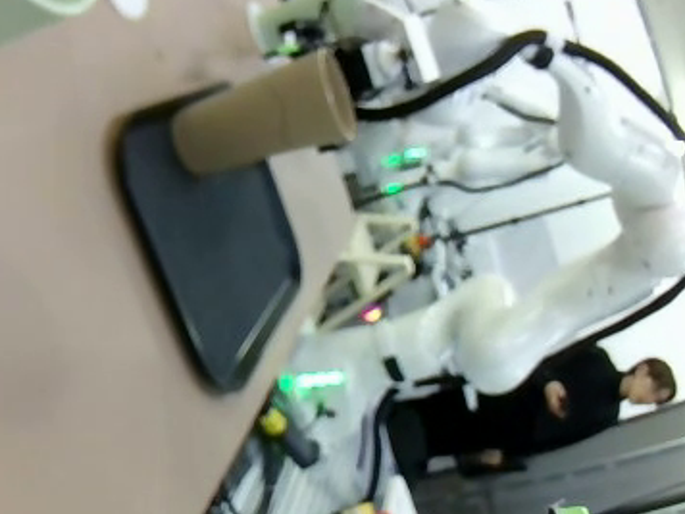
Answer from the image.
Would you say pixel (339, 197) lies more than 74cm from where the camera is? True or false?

True

